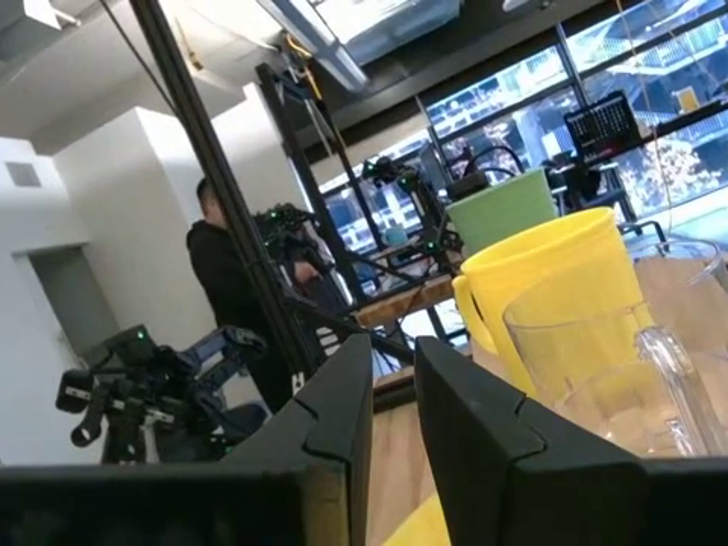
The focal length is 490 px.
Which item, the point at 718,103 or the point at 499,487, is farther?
the point at 718,103

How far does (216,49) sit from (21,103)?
141.0 centimetres

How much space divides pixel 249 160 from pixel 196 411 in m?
3.631

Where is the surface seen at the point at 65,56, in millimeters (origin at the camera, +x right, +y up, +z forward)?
(-1923, 1395, 3124)

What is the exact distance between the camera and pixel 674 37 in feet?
13.784

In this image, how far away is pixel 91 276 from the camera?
13.377ft

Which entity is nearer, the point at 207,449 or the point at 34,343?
the point at 207,449

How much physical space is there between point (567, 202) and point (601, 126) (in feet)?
2.323

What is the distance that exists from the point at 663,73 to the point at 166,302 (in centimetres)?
461.0

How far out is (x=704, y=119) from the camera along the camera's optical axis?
13.597ft

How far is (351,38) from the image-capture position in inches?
158.07

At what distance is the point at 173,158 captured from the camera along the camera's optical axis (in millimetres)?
3986

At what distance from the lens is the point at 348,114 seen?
187.50 inches

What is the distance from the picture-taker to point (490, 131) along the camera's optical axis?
15.013ft

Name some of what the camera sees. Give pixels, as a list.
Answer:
- glass cup (648,364)
- person (231,288)

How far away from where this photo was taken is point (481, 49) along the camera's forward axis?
4.465 meters

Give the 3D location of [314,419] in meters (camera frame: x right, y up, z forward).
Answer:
(-0.007, -0.020, 0.067)

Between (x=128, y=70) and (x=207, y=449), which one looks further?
(x=128, y=70)
